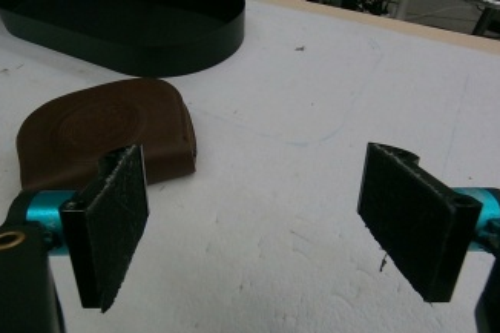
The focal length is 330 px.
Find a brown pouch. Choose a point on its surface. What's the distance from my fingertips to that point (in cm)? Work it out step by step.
Where the fingertips would meet: pixel (252, 203), depth ≈ 11.2 cm
Brown pouch: pixel (131, 111), depth ≈ 21.3 cm
Ahead = object depth − fingertip depth = 21.3 − 11.2 = 10.1 cm
Right of the fingertips ≈ -7.0 cm
Down from the fingertips ≈ -5.3 cm
Straight-line distance = √(ahead² + right² + down²) = √(10.1² + (-7.0)² + (-5.3)²) = 13.4 cm
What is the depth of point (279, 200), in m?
0.199
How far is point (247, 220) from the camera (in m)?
0.191
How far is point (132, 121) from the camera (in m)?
0.205
